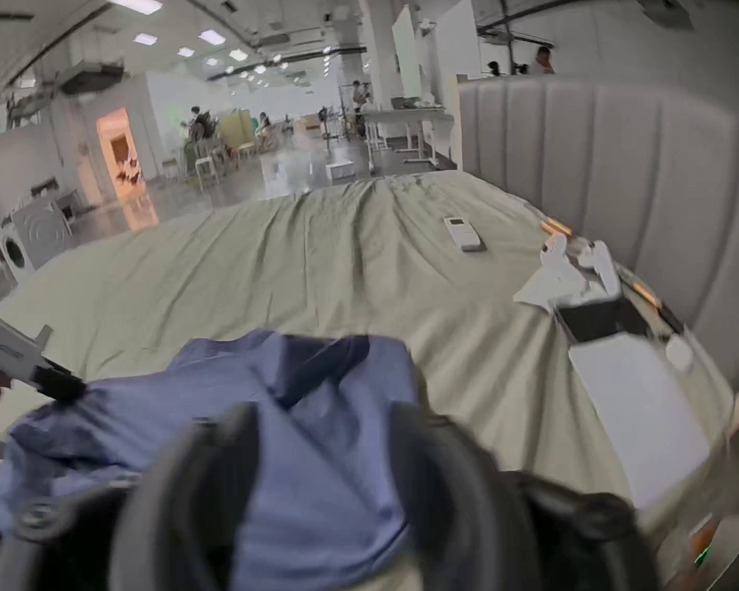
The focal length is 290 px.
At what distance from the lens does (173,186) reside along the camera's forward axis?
452.5 centimetres

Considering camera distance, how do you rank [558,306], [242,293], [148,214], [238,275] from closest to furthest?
[558,306], [242,293], [238,275], [148,214]

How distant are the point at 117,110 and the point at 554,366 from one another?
838.6 cm

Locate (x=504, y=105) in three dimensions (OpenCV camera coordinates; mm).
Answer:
(402, -522, 666)

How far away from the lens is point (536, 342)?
0.338 m

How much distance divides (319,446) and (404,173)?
3.261 meters

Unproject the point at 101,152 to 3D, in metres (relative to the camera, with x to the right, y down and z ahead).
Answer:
(-6.293, -3.442, 4.364)

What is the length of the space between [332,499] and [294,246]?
20.36 inches

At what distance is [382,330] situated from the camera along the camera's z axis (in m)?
0.384

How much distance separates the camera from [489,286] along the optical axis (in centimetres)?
44.6

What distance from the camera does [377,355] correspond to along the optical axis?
13.04 inches

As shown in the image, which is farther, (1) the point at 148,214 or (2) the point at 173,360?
(1) the point at 148,214

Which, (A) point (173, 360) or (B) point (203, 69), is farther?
(B) point (203, 69)

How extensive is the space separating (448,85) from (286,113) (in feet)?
15.491

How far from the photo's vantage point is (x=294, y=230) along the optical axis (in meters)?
0.691

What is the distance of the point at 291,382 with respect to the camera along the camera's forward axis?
280mm

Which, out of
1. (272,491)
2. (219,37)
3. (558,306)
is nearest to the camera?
(272,491)

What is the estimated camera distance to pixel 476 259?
1.689 feet

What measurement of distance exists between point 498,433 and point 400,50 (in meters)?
4.749

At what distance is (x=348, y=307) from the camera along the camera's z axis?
42.9 centimetres

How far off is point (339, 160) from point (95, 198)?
624.8 centimetres

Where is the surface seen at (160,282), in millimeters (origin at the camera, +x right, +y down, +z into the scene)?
(-454, -25, 532)

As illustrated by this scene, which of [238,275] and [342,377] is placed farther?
[238,275]
